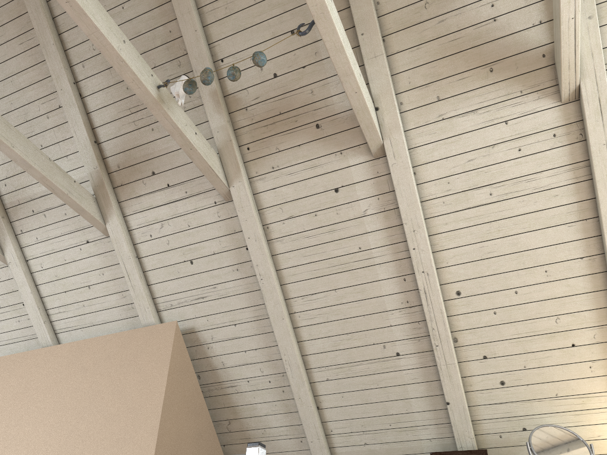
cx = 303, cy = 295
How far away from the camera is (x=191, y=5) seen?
182cm

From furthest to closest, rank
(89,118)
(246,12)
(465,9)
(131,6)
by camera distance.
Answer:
(89,118)
(131,6)
(246,12)
(465,9)

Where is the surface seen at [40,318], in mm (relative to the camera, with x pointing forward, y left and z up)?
(2448, 1235, -109)

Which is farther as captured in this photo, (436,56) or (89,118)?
(89,118)

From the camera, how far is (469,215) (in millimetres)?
1784

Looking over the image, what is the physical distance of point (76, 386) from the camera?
2.25m

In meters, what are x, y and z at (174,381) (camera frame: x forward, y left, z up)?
(2.10, 0.52, -0.35)

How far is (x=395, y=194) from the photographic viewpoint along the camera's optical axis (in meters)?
1.84

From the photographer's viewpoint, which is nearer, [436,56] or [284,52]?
[436,56]

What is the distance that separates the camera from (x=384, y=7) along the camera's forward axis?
1.68 meters

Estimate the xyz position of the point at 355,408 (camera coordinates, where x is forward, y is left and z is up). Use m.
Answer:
(2.13, -0.21, -0.46)

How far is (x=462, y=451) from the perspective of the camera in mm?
1892

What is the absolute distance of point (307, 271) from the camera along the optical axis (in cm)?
202

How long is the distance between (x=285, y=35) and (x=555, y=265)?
1.21 metres

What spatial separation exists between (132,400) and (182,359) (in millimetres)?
250

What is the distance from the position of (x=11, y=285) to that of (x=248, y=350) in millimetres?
1234

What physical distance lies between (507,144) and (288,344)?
1072 mm

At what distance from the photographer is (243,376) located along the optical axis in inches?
88.6

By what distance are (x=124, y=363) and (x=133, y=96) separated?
42.5 inches

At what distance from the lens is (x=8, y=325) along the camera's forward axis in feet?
8.46

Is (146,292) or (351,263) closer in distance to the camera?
(351,263)

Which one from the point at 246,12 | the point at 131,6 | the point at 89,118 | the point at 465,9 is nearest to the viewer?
the point at 465,9

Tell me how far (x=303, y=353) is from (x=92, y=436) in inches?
35.4
